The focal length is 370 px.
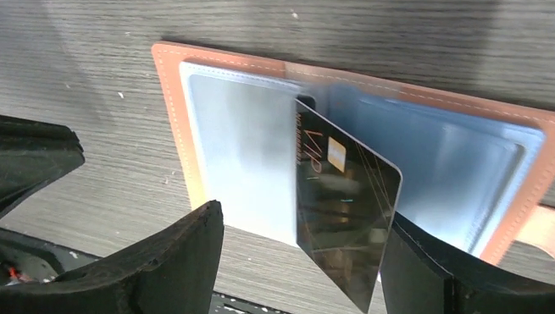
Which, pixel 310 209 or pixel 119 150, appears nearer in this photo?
pixel 310 209

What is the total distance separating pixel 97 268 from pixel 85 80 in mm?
139

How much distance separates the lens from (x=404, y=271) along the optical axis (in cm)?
10.2

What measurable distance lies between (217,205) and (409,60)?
0.293ft

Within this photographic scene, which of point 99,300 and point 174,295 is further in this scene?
point 174,295

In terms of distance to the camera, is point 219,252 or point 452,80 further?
point 219,252

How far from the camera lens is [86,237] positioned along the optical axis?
31.9cm

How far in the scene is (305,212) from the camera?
0.523 ft

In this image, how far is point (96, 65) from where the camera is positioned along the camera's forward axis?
183mm

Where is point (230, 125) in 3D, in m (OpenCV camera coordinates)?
(-0.020, -0.013, 0.161)

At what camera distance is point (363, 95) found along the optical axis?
0.447 ft

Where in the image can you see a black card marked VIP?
(341,200)

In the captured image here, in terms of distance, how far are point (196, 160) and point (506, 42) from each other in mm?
142

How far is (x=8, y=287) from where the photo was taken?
0.044m

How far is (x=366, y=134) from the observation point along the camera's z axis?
14.3 cm

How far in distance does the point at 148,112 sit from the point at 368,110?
112 mm

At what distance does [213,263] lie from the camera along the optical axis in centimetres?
13.7

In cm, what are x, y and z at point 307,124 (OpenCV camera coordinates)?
(1.1, -1.2, 13.7)
